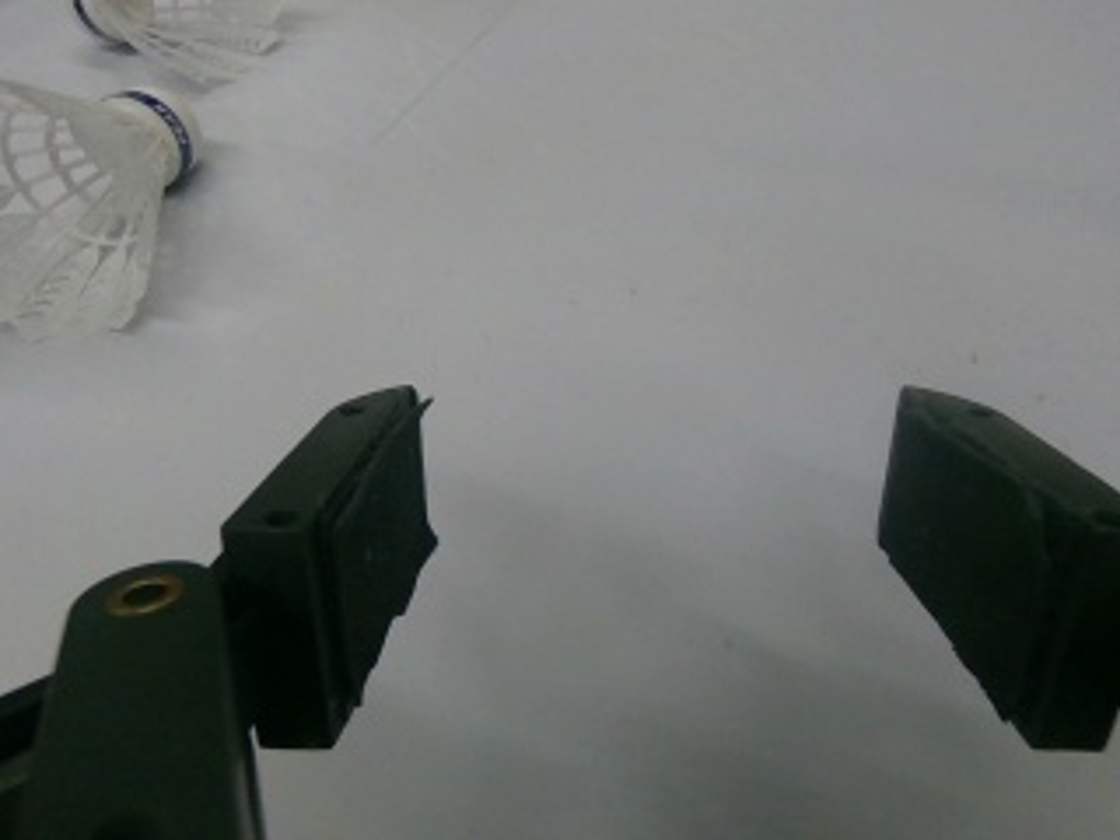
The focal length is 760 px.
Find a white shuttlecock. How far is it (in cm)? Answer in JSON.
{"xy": [15, 173], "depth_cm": 19.0}
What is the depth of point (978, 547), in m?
0.079
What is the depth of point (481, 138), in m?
0.226
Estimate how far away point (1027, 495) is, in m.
0.072
